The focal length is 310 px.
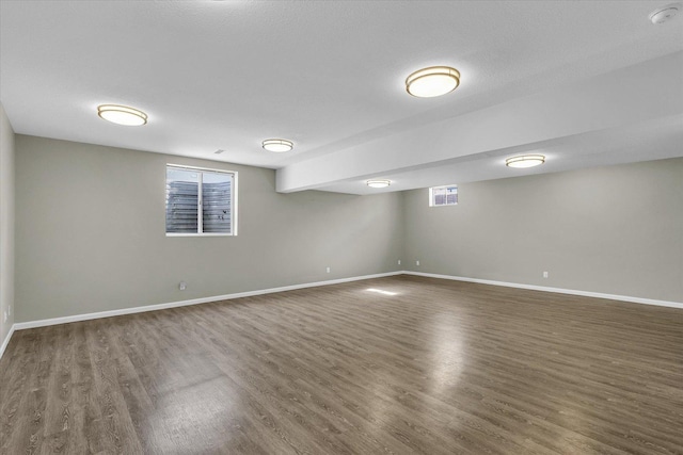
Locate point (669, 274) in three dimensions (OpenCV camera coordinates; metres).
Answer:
(5.68, 0.81, 5.34)

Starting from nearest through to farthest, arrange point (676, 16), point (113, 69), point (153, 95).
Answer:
point (676, 16) < point (113, 69) < point (153, 95)

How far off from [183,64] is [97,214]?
352 cm

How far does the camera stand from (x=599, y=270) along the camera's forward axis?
6.07 m

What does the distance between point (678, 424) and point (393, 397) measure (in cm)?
189

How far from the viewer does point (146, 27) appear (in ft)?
6.74

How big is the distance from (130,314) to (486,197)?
793cm

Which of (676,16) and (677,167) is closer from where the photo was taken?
(676,16)

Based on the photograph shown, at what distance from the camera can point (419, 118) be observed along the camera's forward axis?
376 cm

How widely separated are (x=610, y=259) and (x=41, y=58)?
855cm

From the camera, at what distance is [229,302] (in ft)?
18.9

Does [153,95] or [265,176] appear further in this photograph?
[265,176]

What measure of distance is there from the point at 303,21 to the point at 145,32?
3.60 feet

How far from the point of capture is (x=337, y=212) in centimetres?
805

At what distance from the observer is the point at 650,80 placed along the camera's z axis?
2529 millimetres

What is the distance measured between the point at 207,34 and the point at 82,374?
3.16 metres

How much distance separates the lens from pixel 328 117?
371 cm

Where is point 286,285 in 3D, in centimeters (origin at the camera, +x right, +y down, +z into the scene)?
(-124, 130, 693)

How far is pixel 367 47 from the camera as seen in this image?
2293mm

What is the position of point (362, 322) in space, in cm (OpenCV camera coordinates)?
(30, 138, 450)

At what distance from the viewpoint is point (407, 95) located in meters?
3.10

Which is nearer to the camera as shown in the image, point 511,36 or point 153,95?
point 511,36

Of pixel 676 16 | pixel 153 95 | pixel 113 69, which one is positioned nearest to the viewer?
pixel 676 16
